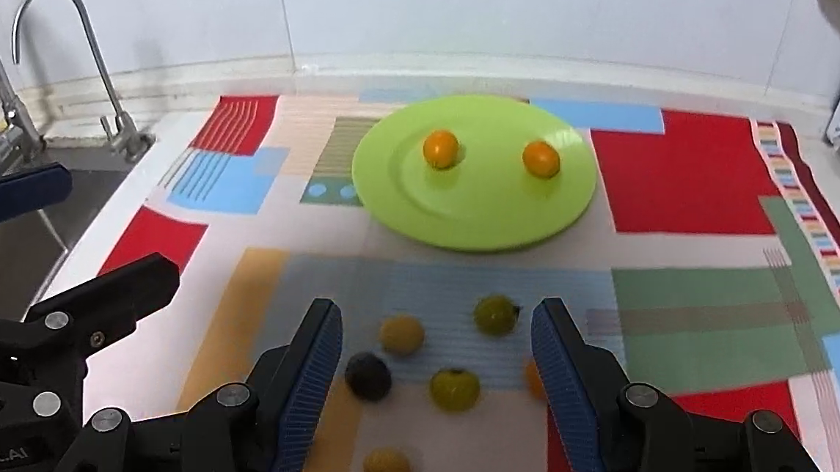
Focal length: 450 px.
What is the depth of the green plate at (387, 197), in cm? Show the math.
True size ≈ 21.9 cm
Edge pixels: (351, 173), (597, 173)
Size in pixels = 597 - 351 = 246 px
Depth = focal length * true size / size in pixels = 450 * 21.9 / 246 = 40.1 cm
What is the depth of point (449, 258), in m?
0.34
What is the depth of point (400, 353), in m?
0.27
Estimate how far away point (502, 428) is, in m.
0.24
